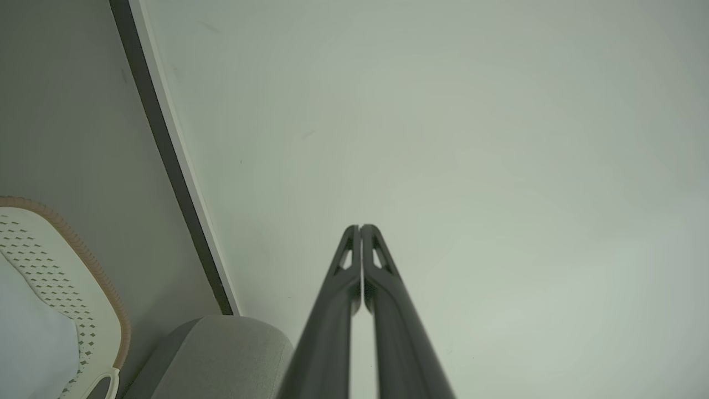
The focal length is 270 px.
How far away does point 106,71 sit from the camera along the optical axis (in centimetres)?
49.6

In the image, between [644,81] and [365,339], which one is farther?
[365,339]

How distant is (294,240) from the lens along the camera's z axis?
77.1 centimetres

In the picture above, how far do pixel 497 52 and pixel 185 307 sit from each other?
0.991m

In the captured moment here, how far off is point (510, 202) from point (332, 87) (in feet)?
1.726

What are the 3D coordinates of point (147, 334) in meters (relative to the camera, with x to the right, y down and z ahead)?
(-0.486, 0.289, 0.607)

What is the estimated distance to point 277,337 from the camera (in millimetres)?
680

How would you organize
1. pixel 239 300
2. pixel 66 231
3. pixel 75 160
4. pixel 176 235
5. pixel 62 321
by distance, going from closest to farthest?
pixel 66 231
pixel 62 321
pixel 75 160
pixel 176 235
pixel 239 300

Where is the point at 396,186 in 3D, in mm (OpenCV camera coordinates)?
(104, -62, 681)

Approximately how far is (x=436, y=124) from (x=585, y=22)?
0.333 meters

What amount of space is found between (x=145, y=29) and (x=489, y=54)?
687 mm

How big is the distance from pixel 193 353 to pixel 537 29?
3.264 feet

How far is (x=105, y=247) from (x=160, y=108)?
0.318 metres

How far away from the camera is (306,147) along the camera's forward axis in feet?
2.089

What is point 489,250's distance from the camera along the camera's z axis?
76.9 centimetres

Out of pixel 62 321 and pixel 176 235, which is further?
pixel 176 235

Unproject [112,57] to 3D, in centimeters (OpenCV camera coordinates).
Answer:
(-48.4, -30.5, 50.9)

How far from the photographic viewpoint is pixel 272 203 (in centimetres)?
71.2

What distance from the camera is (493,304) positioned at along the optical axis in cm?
87.3

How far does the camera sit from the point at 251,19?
512mm

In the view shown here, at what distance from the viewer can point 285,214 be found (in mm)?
730

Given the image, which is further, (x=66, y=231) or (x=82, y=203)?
(x=82, y=203)

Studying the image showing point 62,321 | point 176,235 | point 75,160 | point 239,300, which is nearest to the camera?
point 62,321
